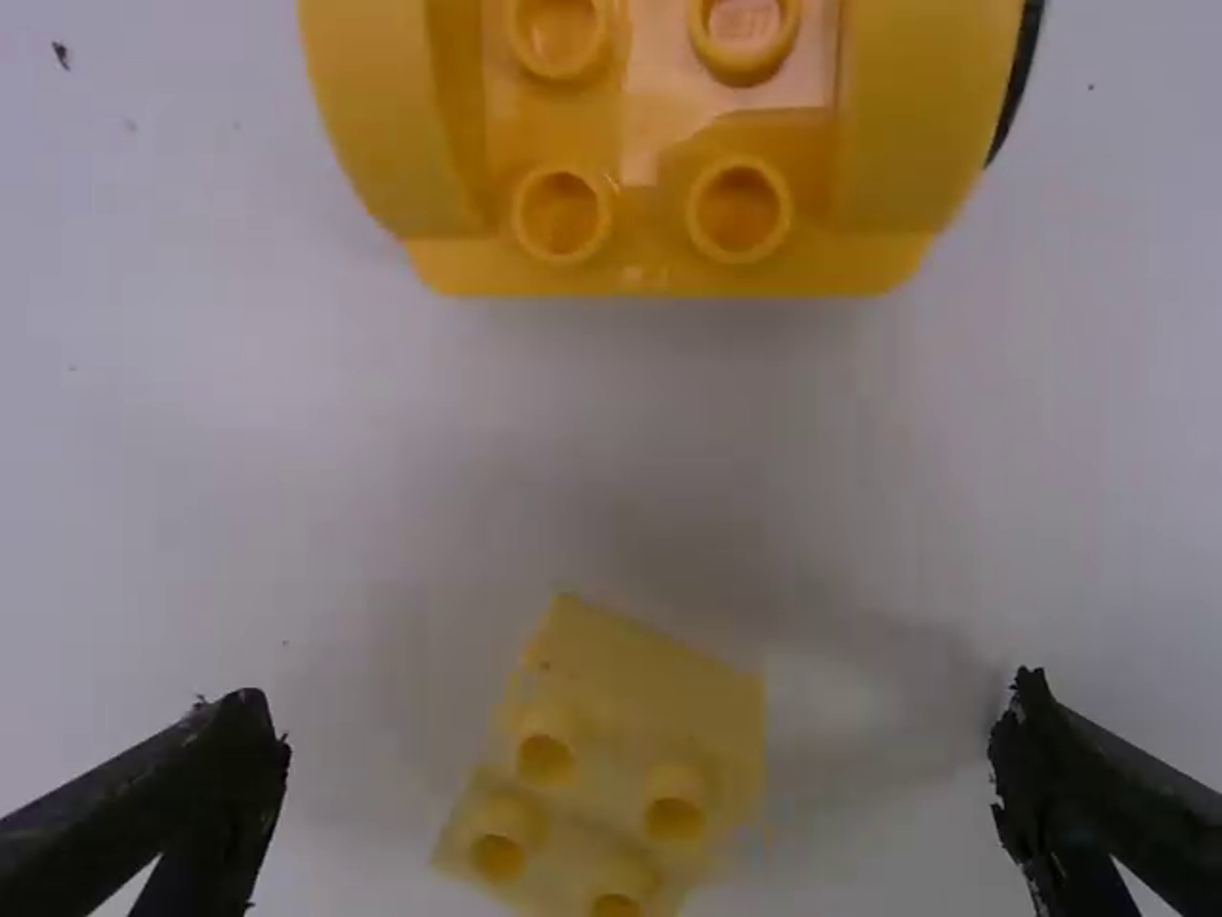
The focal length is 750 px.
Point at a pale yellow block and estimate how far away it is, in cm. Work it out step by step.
Position in the image: (617, 767)
Edges: (493, 730), (730, 835)
Apparent span = √((730 - 493)² + (835 - 730)²) = 259 px
Physical span ≈ 3.1 cm
Depth = focal length × physical span / apparent span = 750 × 3.1 / 259 = 9.0 cm
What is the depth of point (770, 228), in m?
0.066
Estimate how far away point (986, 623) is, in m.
0.097
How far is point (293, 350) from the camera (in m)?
0.102
